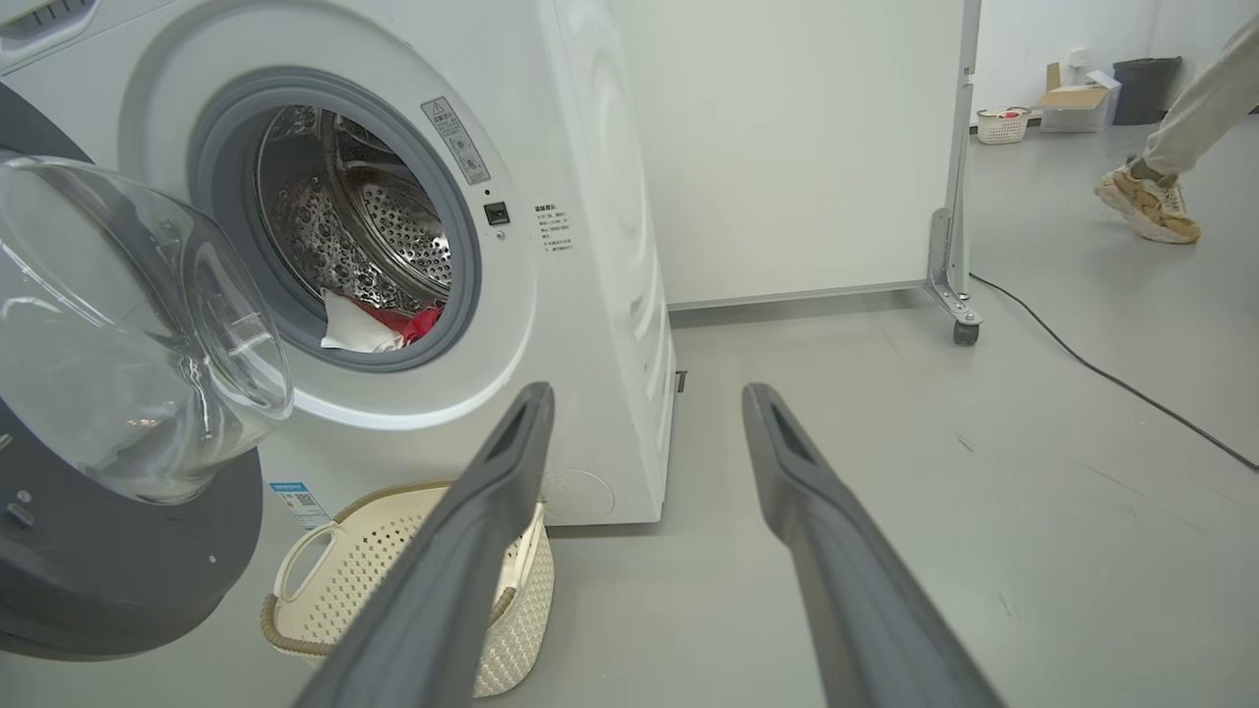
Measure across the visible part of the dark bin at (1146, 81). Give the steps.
True size: about 21.6 cm
Opposite edges: (1146, 58), (1147, 123)
Apparent size = sqrt((1147 - 1146)^2 + (123 - 58)^2) = 65 px
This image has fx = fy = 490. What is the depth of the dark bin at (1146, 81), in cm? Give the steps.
Distance = focal length * true size / apparent size = 490 * 21.6 / 65 = 162.8 cm
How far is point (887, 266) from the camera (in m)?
0.904
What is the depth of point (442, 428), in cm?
52.6
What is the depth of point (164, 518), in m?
0.288
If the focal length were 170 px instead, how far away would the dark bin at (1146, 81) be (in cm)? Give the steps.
Distance = focal length * true size / apparent size = 170 * 21.6 / 65 = 56.5 cm
